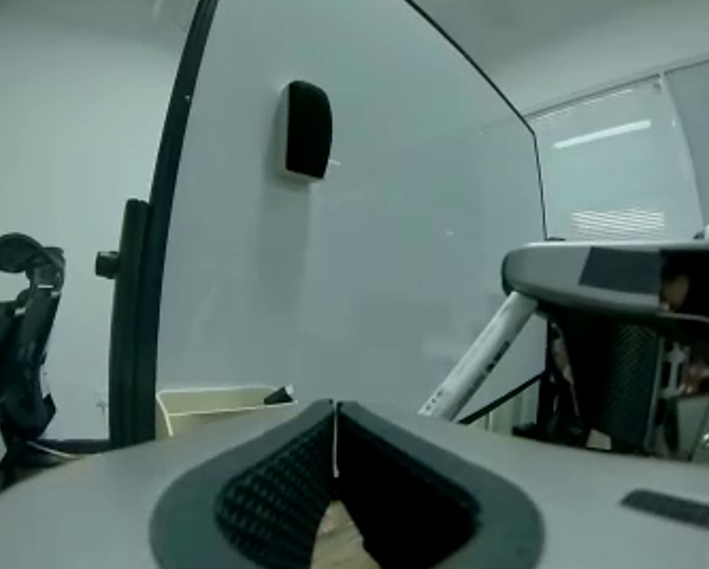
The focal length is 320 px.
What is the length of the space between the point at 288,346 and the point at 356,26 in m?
0.497

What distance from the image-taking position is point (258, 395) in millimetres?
314

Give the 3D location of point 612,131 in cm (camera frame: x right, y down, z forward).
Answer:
(167.0, -92.4, 162.1)

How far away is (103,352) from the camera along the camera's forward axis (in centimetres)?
160.3

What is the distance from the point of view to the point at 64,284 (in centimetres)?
143.6

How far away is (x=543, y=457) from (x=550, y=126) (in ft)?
8.396

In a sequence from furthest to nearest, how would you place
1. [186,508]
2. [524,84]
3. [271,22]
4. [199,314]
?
[524,84] > [271,22] > [199,314] > [186,508]

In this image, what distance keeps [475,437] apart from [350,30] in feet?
1.808

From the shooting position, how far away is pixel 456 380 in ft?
0.533

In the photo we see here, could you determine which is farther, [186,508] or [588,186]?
[588,186]

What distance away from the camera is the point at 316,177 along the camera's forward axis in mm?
346

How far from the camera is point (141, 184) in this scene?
170.6 cm

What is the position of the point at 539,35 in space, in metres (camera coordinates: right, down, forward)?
(1.477, -1.868, 1.871)

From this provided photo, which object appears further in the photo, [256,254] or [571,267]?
[256,254]

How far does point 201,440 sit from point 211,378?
23.7cm

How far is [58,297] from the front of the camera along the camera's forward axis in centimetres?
131.8

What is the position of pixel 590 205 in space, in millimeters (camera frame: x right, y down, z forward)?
(1503, -460, 1760)

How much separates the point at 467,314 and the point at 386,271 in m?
0.258

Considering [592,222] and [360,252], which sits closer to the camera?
[360,252]

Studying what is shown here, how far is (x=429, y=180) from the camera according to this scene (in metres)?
0.544

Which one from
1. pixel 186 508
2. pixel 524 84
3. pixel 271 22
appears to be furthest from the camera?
pixel 524 84

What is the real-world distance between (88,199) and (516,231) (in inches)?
84.51

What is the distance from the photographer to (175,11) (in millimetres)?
1705
